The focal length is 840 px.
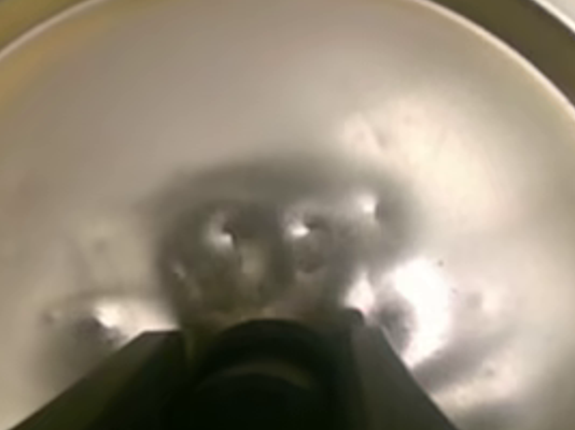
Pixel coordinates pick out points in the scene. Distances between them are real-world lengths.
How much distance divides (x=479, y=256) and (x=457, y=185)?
1.3 cm

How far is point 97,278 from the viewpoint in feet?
0.475

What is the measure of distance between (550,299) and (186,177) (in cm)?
6.6

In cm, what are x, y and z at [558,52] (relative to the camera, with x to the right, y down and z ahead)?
(4.6, -2.8, 13.8)

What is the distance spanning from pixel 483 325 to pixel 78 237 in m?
0.071

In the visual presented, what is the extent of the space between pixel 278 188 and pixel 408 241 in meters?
0.024

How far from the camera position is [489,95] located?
0.141m

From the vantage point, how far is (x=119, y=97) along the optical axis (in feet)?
0.466

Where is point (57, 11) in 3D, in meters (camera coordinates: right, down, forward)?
(-0.038, -0.034, 0.141)

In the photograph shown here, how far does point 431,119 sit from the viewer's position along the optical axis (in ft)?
0.463

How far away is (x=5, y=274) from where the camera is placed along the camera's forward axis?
14.5 cm

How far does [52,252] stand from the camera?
145mm

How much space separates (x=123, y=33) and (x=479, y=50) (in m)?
0.060

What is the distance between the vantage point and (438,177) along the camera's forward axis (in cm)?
14.2

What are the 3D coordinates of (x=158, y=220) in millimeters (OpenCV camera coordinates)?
(-21, 1, 144)

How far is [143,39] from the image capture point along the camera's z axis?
14.1cm

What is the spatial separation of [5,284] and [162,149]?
1.37 inches

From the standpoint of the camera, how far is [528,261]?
0.143 m
